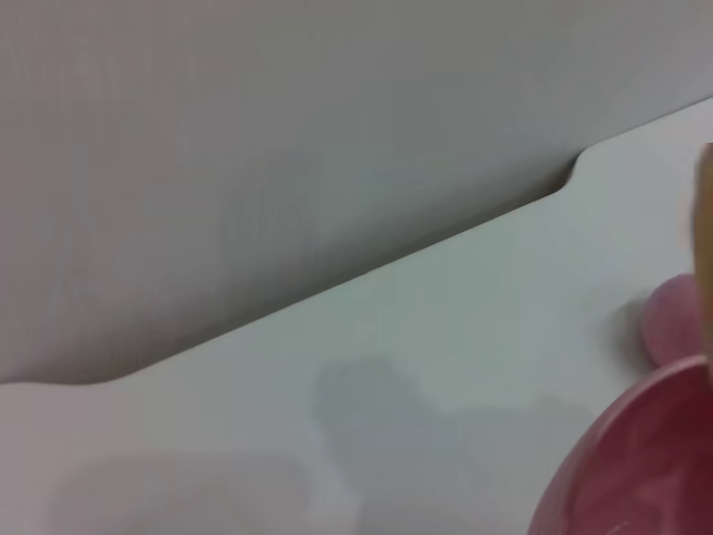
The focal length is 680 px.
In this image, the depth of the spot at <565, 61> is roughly 39.3 cm.
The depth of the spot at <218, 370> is 33.5 cm.
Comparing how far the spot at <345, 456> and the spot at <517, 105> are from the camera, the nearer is the spot at <345, 456>.
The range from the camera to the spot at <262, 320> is 35.9 cm.
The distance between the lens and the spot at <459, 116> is 37.2 cm.
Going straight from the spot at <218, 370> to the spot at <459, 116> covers 18.7 cm.
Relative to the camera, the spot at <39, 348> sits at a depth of 31.6 cm.
